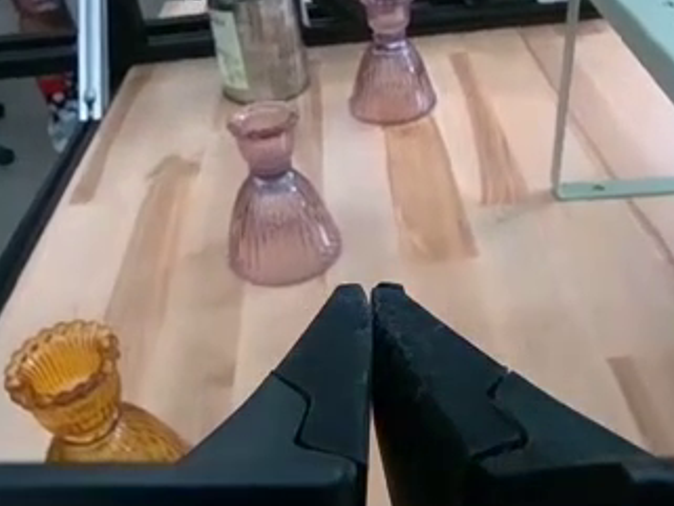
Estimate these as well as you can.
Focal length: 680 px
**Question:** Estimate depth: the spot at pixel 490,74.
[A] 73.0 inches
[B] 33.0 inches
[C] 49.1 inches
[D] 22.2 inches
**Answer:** D

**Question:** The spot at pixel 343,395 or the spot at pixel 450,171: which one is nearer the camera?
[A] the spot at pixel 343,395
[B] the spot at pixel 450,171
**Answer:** A

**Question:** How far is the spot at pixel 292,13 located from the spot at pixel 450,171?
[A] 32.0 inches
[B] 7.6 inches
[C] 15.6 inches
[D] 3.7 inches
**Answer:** B

